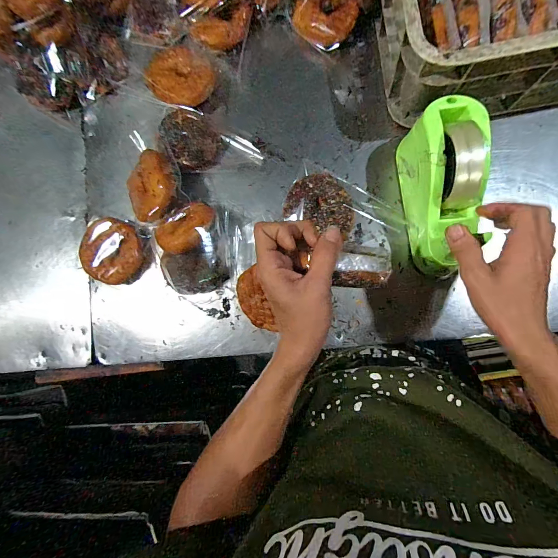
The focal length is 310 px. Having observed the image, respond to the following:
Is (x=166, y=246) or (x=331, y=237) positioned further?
(x=166, y=246)

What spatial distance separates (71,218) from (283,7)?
486mm

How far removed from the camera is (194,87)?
0.483 meters

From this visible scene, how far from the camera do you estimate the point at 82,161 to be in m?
0.541

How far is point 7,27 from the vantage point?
468mm

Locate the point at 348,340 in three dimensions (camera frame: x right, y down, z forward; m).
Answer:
(0.104, 0.093, 0.461)

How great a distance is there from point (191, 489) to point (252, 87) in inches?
21.91

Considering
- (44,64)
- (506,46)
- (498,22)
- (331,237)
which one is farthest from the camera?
(44,64)

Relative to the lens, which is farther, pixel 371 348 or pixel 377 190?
pixel 377 190

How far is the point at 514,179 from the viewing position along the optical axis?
1.430 feet

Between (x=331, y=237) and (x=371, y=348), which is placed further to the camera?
(x=371, y=348)

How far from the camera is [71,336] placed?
1.741 feet

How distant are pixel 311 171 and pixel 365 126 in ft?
0.354

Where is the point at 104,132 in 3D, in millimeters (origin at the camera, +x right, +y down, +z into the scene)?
(-308, -259, 542)

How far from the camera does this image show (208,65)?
0.485 m

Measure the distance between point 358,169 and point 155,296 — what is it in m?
0.377

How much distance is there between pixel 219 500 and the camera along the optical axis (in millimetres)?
289

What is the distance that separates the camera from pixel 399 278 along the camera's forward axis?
1.486ft

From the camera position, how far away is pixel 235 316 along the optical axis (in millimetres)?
486

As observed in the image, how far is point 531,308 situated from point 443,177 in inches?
6.61

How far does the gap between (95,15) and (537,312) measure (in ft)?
2.387

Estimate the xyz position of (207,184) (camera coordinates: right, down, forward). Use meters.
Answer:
(-0.114, -0.151, 0.491)

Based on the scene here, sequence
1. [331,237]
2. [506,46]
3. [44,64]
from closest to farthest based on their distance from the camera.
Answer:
[331,237], [506,46], [44,64]
